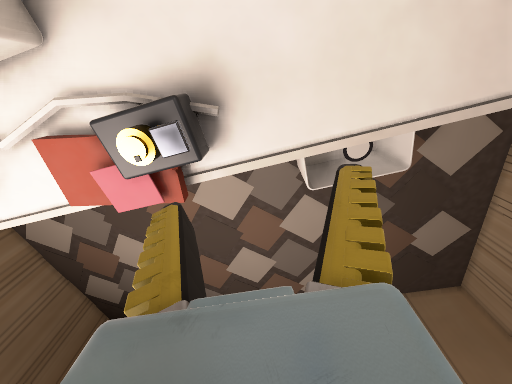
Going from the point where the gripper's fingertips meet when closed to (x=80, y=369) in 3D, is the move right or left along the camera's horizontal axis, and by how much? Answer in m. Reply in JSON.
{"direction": "left", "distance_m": 0.042}

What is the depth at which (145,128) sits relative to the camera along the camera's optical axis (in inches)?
9.78

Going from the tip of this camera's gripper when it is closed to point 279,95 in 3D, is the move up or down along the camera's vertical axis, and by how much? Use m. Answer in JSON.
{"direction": "up", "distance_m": 0.147}

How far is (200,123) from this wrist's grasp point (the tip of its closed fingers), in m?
0.220

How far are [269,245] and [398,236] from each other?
3.006 feet

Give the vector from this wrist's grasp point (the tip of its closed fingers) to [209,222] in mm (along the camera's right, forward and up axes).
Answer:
(-326, 1232, -206)

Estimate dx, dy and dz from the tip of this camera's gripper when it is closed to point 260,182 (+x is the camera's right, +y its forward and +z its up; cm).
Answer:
(2.6, 107.4, 6.5)

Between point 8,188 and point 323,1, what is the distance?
1.987 ft

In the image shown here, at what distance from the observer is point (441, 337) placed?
139.7cm

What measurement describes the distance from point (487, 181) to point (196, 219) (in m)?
1.833

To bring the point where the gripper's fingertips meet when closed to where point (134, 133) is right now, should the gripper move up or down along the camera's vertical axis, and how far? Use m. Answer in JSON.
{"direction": "up", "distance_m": 0.078}

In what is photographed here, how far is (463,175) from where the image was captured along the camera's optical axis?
3.834ft

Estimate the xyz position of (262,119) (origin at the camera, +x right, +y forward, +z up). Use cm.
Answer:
(1.0, 30.1, 11.1)

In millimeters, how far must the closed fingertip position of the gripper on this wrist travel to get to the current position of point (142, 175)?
235

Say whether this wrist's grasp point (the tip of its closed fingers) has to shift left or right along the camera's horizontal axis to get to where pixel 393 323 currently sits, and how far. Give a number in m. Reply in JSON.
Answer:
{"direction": "right", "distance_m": 0.024}

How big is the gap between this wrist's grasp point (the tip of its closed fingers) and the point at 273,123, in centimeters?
20.0

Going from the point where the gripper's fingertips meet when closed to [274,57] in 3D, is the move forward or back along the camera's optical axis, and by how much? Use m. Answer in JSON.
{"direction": "forward", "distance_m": 0.123}

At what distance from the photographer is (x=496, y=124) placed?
40.47 inches

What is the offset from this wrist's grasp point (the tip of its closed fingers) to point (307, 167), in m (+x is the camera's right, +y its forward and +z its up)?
(0.296, 0.998, 0.149)

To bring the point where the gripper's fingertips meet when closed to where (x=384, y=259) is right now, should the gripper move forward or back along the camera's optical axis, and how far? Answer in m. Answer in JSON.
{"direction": "back", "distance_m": 0.080}
